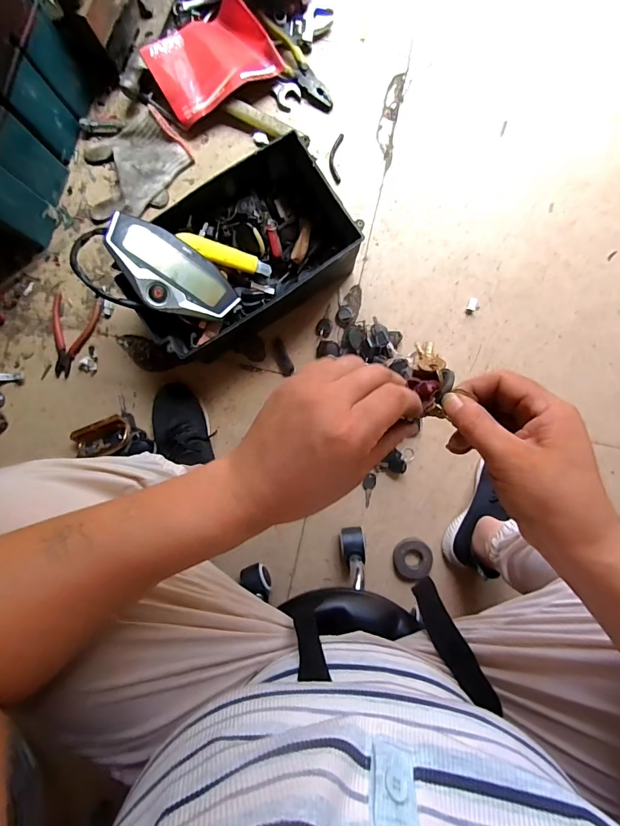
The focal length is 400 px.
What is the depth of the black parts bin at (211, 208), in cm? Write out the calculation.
Opposite edges: (135, 359), (355, 223)
Physical span ≈ 41.6 cm
Apparent span = √((355 - 135)² + (359 - 223)²) = 259 px
Depth = focal length · physical span / apparent span = 400 · 41.6 / 259 = 64.2 cm
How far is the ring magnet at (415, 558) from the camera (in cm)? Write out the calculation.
Opposite edges: (412, 538), (412, 583)
Physical span ≈ 7.8 cm
Apparent span = 583 - 538 = 45 px
Depth = focal length · physical span / apparent span = 400 · 7.8 / 45 = 69.3 cm
